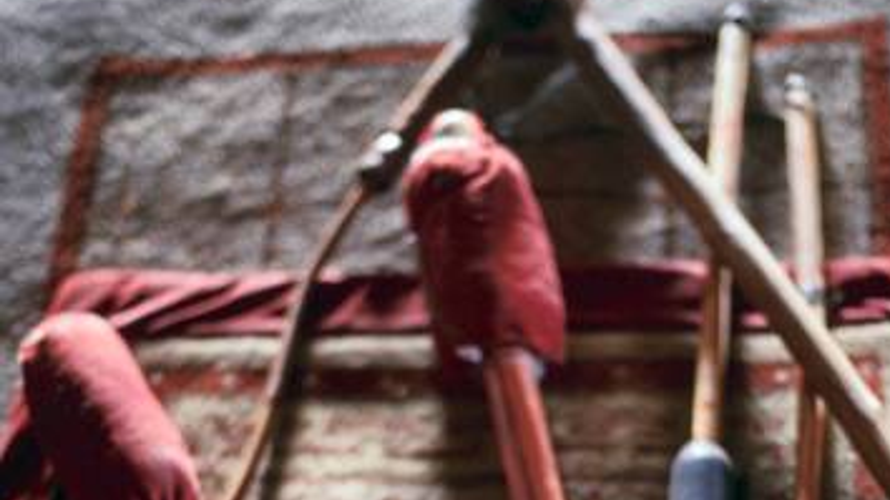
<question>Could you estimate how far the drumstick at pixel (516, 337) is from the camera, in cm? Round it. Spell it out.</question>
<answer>Eighty-two centimetres</answer>
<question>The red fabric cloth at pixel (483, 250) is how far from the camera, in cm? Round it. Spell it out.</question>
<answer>Eighty-three centimetres</answer>
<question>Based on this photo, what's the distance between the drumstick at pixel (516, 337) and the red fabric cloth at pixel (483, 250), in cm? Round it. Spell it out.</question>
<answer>Three centimetres</answer>
